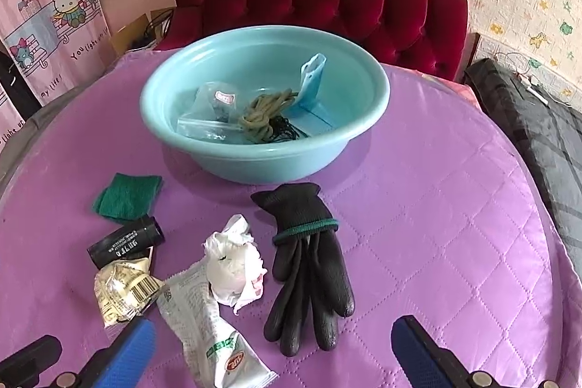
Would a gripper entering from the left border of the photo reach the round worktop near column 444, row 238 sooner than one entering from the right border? no
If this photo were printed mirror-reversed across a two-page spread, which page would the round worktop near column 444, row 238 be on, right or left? left
